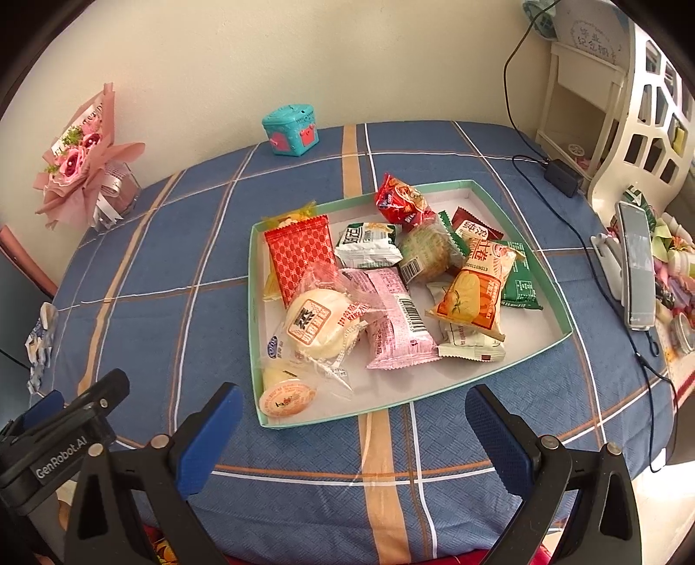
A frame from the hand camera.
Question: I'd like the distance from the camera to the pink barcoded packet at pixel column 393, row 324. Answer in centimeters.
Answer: 19.9

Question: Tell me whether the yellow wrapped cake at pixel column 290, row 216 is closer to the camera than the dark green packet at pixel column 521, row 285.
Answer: no

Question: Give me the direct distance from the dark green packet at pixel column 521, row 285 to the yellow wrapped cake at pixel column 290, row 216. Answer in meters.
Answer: 0.244

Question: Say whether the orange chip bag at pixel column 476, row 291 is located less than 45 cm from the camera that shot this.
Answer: yes

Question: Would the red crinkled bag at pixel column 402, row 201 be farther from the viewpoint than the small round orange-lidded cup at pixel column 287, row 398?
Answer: yes

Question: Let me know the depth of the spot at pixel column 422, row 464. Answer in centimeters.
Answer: 18.1

